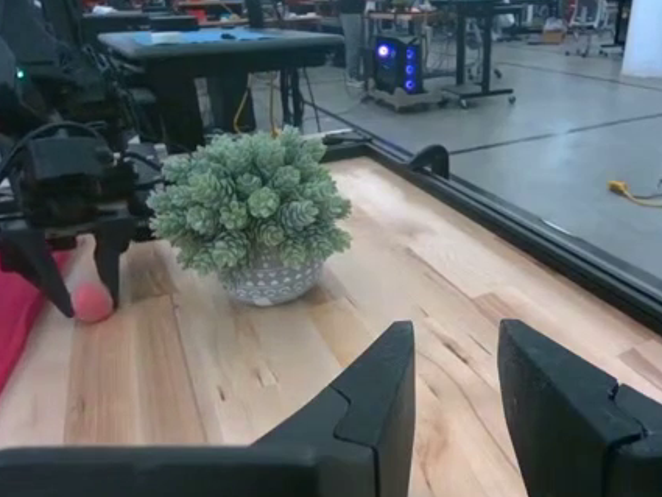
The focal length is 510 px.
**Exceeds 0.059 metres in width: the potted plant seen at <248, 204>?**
Yes

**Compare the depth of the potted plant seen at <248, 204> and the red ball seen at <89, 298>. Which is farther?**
The red ball

